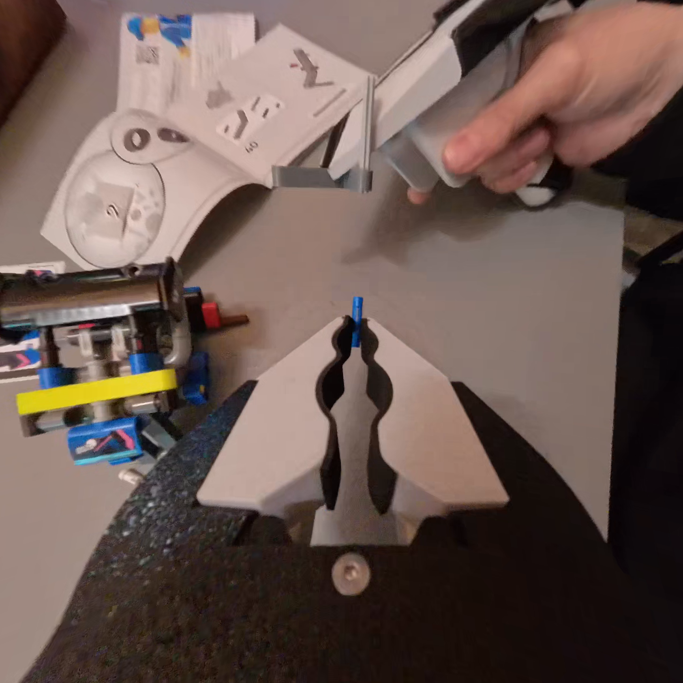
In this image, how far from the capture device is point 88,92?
271 millimetres

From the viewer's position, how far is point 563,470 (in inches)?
6.52

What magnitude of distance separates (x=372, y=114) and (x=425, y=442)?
0.131 meters

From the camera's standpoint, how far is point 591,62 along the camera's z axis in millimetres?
142

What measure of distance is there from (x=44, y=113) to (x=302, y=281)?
0.251 meters

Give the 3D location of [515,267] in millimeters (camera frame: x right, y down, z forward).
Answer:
(115, -48, 207)

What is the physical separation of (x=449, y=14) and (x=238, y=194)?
0.515ft

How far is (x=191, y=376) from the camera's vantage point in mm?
172

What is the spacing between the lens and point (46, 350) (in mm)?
127

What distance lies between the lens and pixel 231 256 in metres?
0.218

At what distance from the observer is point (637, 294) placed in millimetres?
222

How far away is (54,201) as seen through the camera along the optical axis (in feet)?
0.735

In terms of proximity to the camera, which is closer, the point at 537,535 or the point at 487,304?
the point at 537,535

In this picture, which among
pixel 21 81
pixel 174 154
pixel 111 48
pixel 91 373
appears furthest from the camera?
pixel 111 48

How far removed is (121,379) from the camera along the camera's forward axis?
12.7 cm

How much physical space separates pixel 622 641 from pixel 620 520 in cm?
16.6

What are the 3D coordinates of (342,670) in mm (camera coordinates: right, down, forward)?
(0, 42, 39)

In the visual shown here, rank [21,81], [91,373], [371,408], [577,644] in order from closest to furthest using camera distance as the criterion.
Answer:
[577,644] → [91,373] → [371,408] → [21,81]

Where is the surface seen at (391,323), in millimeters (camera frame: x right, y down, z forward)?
(32, -11, 198)

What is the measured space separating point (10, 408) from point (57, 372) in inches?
4.14

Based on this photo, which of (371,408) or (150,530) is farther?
(371,408)

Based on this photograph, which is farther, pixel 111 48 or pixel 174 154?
pixel 111 48

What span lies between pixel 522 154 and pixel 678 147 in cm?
8.1
